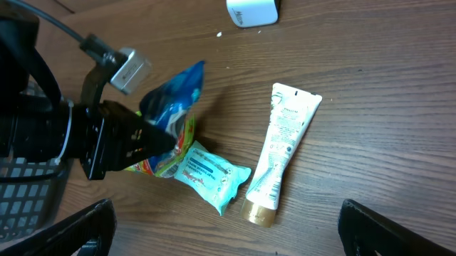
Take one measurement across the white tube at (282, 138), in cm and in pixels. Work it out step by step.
Real size ≈ 20.9 cm
Edges: (257, 223), (298, 89)
Size in the image = √((298 − 257)² + (223 − 89)²) = 140 px
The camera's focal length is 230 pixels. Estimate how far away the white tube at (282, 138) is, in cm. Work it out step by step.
Depth = focal length × real size / size in the image = 230 × 20.9 / 140 = 34.3 cm
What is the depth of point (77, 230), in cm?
7.1
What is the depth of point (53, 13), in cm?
85.6
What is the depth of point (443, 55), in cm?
30.2
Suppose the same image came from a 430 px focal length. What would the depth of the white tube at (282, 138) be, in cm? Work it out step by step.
Depth = focal length × real size / size in the image = 430 × 20.9 / 140 = 64.2 cm
